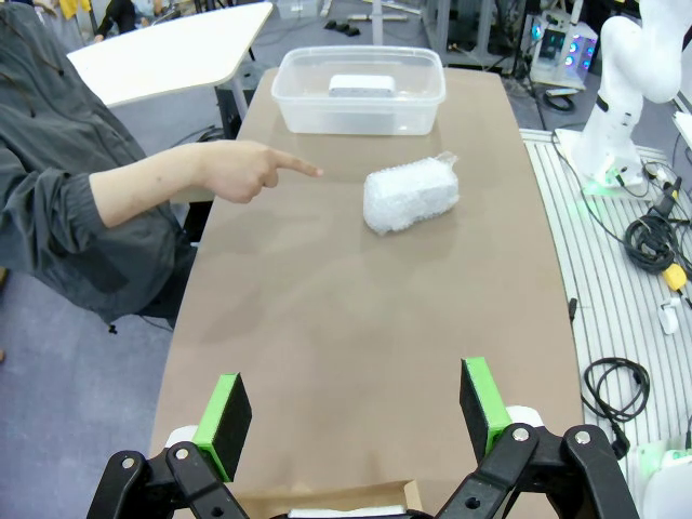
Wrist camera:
dist the spot at (41, 390) to the bare white clock @ (361, 85): 185.6 centimeters
closest to lens, the bare white clock @ (361, 85) or the spot at (41, 390): the bare white clock @ (361, 85)
the spot at (34, 204) distance from the spot at (241, 266): 33.5 centimeters
the spot at (85, 504) vs the bubble-wrapped clock @ (410, 195) nearer camera: the bubble-wrapped clock @ (410, 195)
viewer distance to the spot at (154, 147): 219.7 centimeters
point-to-point distance the spot at (362, 406)–the bubble-wrapped clock @ (410, 195): 30.7 centimeters
